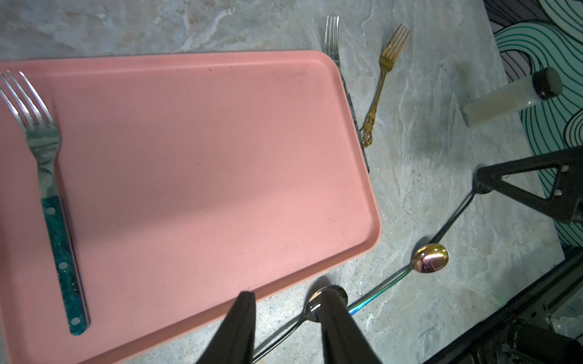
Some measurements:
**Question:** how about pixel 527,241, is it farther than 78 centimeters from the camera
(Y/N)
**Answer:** N.

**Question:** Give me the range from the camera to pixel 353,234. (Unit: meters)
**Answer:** Roughly 0.281 meters.

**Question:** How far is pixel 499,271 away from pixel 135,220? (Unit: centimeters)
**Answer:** Roughly 57.9 centimeters.

